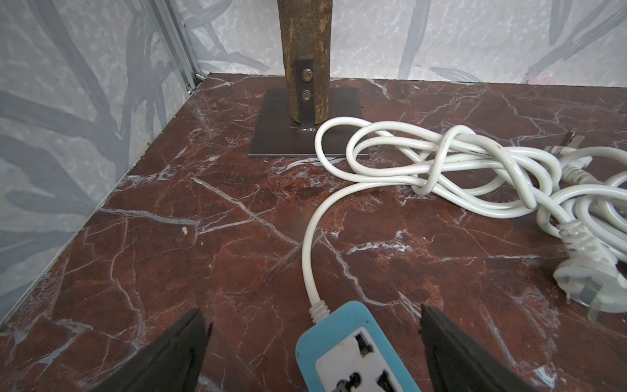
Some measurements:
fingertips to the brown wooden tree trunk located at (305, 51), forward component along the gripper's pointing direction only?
It's 0.190 metres.
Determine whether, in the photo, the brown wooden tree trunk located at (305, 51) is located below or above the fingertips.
In the photo, the brown wooden tree trunk located at (305, 51) is above the fingertips.
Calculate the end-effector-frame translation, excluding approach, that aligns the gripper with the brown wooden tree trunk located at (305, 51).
I'd say 0.006 metres left and 0.109 metres up.
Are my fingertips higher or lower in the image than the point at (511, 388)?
The fingertips are higher in the image.
